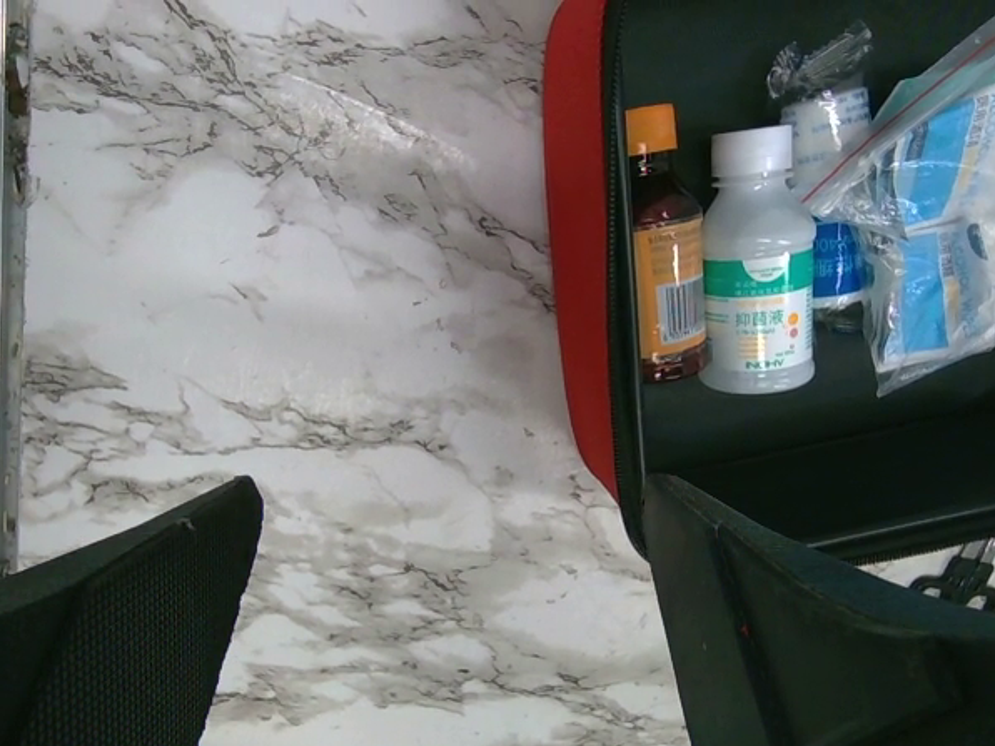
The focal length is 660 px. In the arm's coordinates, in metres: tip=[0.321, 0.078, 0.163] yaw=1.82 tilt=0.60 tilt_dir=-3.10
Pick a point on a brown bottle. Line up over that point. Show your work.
Brown bottle: pixel (668, 257)
Spot straight below the gripper: (418, 356)
Offset right in the picture ≈ 0.089 m
Offset up in the picture ≈ 0.044 m
Picture right, in the arm's axes = (cos(yaw), sin(yaw)) = (cos(1.82), sin(1.82)) = (-0.247, 0.969)
Picture up, in the arm's axes = (-sin(yaw), cos(yaw)) = (-0.969, -0.247)
Move = offset right × picture right + offset up × picture up = 0.089 × (-0.247, 0.969) + 0.044 × (-0.969, -0.247) = (-0.065, 0.075) m
Goal = tip + move = (0.321, 0.078) + (-0.065, 0.075) = (0.256, 0.153) m
Distance to move = √((-0.065)² + 0.075²) = 0.099 m
Already lined up (within 0.02 m)? 0.099 ≥ 0.02, so no
